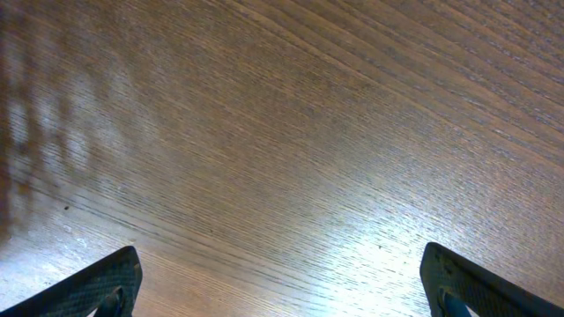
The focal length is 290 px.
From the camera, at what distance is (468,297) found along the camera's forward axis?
72mm

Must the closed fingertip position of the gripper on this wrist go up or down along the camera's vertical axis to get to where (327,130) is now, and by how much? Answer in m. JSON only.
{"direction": "up", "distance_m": 0.050}

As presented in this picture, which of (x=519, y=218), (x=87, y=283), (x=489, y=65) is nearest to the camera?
(x=87, y=283)

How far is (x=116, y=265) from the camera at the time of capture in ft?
0.268

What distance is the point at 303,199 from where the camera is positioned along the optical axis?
18.2cm

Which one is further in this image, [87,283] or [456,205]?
[456,205]

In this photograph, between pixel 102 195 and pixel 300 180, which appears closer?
pixel 300 180

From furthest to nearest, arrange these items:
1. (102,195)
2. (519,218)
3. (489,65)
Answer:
1. (102,195)
2. (519,218)
3. (489,65)

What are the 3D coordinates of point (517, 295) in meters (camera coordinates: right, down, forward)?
(0.053, 0.031, 0.064)

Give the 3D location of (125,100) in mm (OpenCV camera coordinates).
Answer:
(-93, -34, 167)

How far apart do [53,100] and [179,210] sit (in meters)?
0.101

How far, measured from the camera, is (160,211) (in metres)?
0.198

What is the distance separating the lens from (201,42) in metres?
0.149

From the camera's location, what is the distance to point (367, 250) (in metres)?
0.192

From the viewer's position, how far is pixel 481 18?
5.16 inches

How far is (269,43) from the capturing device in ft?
0.479

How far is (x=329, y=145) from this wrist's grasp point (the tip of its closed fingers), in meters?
0.086

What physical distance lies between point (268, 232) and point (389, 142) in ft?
0.321

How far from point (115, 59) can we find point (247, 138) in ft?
0.280

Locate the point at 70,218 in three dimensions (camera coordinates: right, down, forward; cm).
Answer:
(-15.8, 4.4, 21.1)

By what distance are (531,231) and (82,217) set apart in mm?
302

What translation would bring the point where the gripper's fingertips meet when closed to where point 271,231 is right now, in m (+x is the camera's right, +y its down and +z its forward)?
(-0.007, 0.015, 0.099)

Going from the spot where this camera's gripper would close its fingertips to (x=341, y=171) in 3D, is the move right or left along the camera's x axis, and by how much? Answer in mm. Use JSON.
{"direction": "right", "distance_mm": 36}

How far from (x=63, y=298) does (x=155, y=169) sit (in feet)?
0.421

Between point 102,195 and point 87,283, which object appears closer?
point 87,283

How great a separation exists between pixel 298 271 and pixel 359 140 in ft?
0.353

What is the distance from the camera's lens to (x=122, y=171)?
0.188 metres
